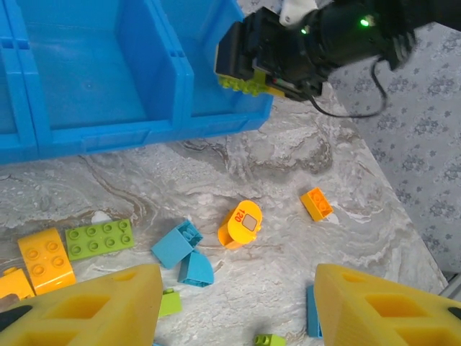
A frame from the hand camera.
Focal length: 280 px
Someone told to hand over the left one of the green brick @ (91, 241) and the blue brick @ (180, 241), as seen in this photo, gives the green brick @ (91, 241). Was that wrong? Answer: no
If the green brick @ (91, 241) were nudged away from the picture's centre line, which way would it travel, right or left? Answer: left
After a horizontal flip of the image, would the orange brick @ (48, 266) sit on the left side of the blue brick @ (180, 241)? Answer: no
